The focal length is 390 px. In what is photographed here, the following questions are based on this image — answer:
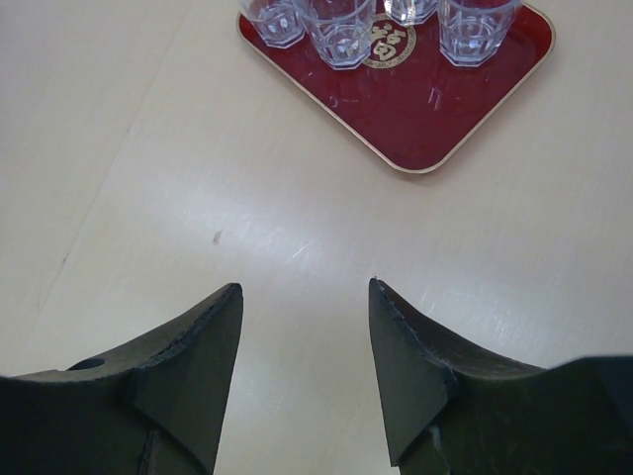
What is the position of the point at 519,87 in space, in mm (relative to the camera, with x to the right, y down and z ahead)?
(161, -122, 309)

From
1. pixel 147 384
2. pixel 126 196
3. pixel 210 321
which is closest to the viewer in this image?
pixel 147 384

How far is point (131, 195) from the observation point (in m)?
0.369

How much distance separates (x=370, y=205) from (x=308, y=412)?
0.553 ft

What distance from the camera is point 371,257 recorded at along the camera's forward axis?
0.309m

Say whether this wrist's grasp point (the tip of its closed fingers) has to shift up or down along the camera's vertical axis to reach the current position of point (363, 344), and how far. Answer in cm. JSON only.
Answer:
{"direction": "down", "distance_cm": 6.1}

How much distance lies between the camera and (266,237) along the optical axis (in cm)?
33.2

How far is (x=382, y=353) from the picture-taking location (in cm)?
11.8

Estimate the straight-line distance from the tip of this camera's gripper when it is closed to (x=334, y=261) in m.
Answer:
0.167

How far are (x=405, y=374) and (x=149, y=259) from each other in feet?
1.038

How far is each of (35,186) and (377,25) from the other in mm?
372

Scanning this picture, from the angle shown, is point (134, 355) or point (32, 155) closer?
point (134, 355)

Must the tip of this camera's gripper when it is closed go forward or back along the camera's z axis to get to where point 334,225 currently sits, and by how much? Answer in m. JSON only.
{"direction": "forward", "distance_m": 0.172}

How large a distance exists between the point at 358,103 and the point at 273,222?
0.124m

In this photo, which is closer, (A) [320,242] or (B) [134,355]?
(B) [134,355]

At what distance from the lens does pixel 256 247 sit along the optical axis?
0.332 meters

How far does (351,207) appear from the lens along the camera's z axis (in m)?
0.321

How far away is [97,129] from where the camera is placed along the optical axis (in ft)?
1.288

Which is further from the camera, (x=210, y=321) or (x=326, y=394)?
(x=326, y=394)

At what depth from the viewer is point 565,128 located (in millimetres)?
296

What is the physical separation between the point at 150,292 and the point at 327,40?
264 mm

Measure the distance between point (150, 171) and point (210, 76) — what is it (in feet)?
0.353

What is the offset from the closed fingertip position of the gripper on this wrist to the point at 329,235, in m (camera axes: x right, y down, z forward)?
(0.015, -0.024, 0.171)

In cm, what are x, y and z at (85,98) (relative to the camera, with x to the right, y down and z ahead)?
(-24.3, -14.8, 40.3)

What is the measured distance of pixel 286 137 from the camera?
0.345m

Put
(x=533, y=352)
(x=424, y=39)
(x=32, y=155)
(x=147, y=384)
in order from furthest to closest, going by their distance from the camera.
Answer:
(x=32, y=155) > (x=424, y=39) > (x=533, y=352) > (x=147, y=384)

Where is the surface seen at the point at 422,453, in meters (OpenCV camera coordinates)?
(0.020, 0.041, 0.074)
